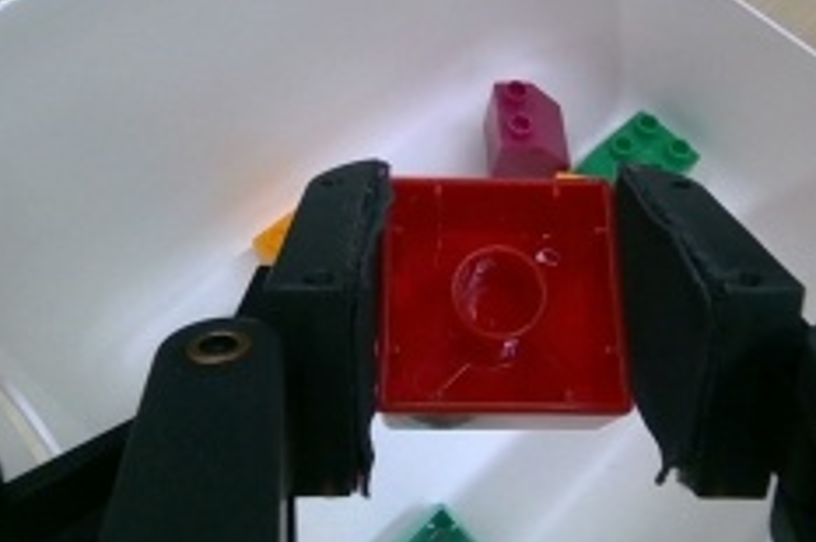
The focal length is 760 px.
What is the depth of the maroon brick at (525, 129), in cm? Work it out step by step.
Physical size ≈ 3.1 cm
Edges: (485, 129), (562, 129)
Size in pixels = 562 − 485 = 77 px
Depth = focal length × physical size ÷ size in pixels = 760 × 3.1 ÷ 77 = 30.6 cm
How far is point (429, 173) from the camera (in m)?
0.318
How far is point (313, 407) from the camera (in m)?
0.076
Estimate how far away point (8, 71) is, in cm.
17.7
